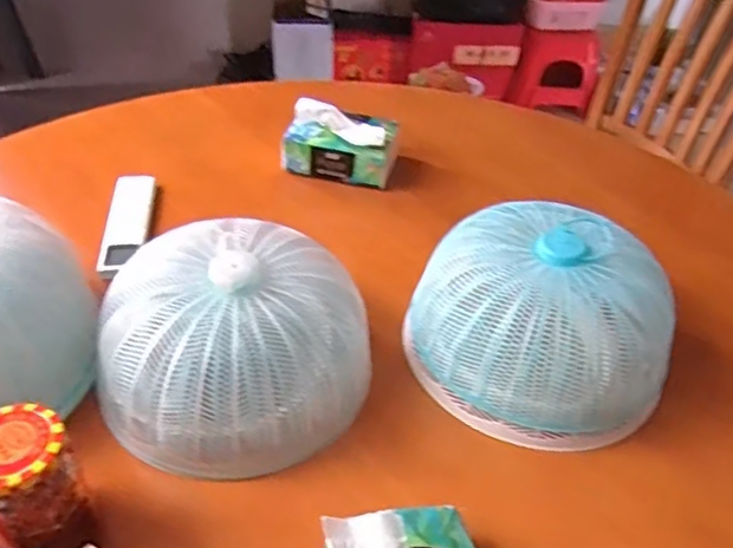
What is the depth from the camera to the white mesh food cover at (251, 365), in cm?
61.6
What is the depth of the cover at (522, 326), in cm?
65.0
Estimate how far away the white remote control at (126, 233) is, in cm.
81.4
